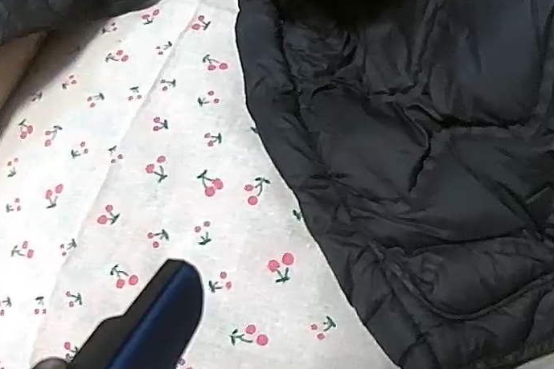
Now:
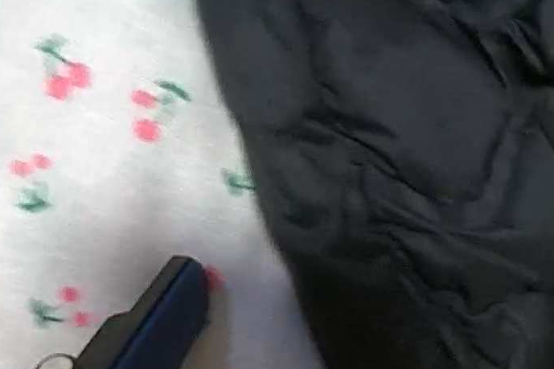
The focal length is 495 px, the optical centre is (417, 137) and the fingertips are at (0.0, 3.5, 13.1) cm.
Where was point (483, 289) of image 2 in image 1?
[410, 244]
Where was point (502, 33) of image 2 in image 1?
[415, 105]
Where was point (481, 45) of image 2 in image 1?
[406, 116]
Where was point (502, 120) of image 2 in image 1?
[422, 154]
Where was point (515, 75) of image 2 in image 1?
[429, 125]
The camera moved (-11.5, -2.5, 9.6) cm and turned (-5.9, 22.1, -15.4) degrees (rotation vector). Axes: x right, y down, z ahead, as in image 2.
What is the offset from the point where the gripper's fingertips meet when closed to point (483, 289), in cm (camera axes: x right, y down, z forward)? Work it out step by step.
Same point in image 1: (410, 244)
Lens distortion: small
Without the rotation = (410, 244) rotated by (5.9, -22.1, 15.4) degrees = (187, 166)
Parallax in x = 187 - 483 = -296 px
Pixels from centre = 187 - 417 = -230 px
Depth = (focal length * move right - pixels from centre * move ahead) / parallax = (495 * (-11.5) - (-230) * 9.6) / (-296) = (-5692.5 - (-2208)) / (-296) = -3484.5 / (-296) = 11.8 cm
Right of the camera: about 1.6 cm
Down from the camera: about 3.8 cm
Offset = (right, down, depth) - fingertips = (1.6, 3.8, 11.8) - (0.0, 3.5, 13.1) = (1.6, 0.3, -1.3) cm
Would closing now pinch that exact spot? yes
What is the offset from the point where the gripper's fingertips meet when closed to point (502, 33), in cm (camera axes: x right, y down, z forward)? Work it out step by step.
Same point in image 1: (415, 105)
Lens distortion: small
Without the rotation = (415, 105) rotated by (5.9, -22.1, 15.4) degrees = (232, 22)
Parallax in x = 232 - 502 = -270 px
Pixels from centre = 232 - 417 = -185 px
Depth = (focal length * move right - pixels from centre * move ahead) / parallax = (495 * (-11.5) - (-185) * 9.6) / (-270) = (-5692.5 - (-1776)) / (-270) = -3916.5 / (-270) = 14.5 cm
Right of the camera = (x - centre x) * depth / focal length = (502 - 417) * 14.5 / 495 = 2.5 cm
Down from the camera = (y - centre y) * depth / focal length = (33 - 137) * 14.5 / 495 = -3.0 cm
Offset = (right, down, depth) - fingertips = (2.5, -3.0, 14.5) - (0.0, 3.5, 13.1) = (2.5, -6.5, 1.4) cm
Would closing now pinch that exact spot? no
